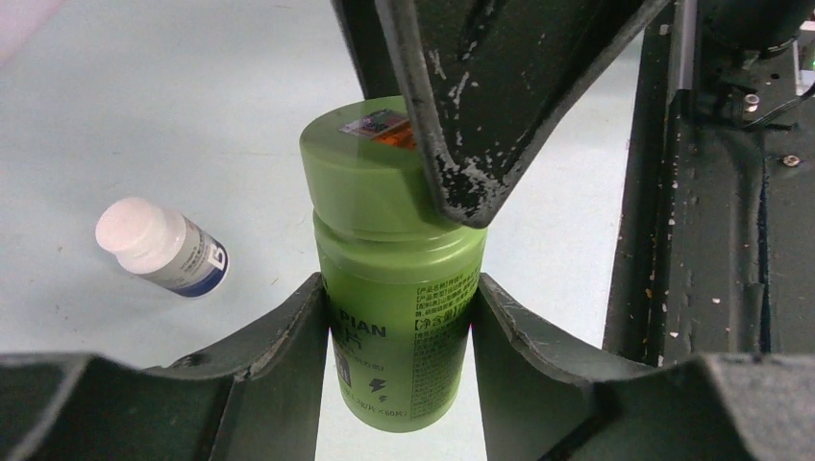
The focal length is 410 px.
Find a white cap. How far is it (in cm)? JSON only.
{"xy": [131, 226], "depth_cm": 26.0}
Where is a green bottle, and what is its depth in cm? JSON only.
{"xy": [400, 256], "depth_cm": 10.4}
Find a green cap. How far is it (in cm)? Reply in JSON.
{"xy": [369, 191], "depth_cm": 9.4}
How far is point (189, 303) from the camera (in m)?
0.326
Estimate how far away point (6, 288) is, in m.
0.355
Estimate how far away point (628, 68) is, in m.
0.376
